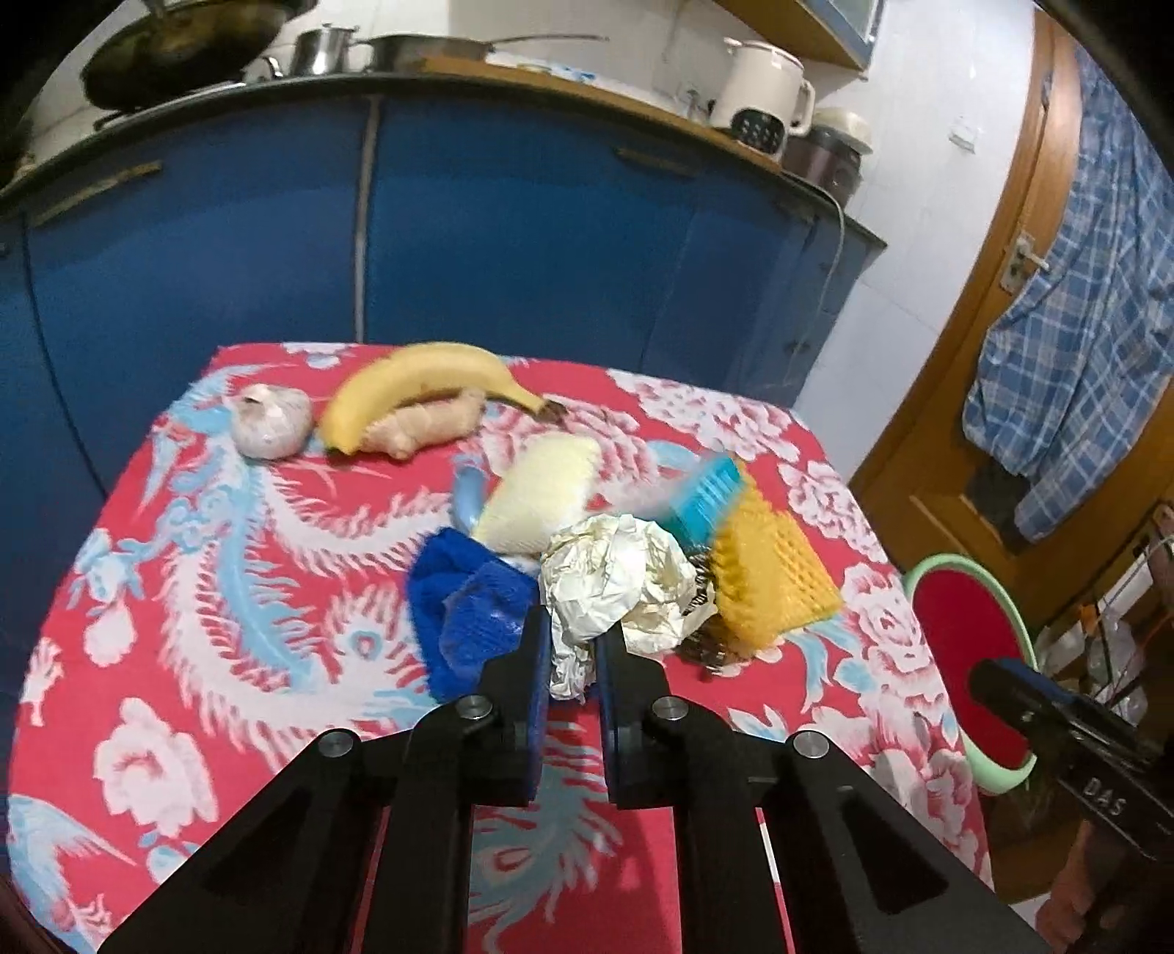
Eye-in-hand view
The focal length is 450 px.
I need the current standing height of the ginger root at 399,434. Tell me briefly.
I'd say 2.3 cm.
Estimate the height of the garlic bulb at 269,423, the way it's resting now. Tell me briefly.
It's 3.7 cm tall.
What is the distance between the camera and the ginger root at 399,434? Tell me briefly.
24.6 cm or so.
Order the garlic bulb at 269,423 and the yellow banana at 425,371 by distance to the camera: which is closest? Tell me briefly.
The garlic bulb, by the look of it.
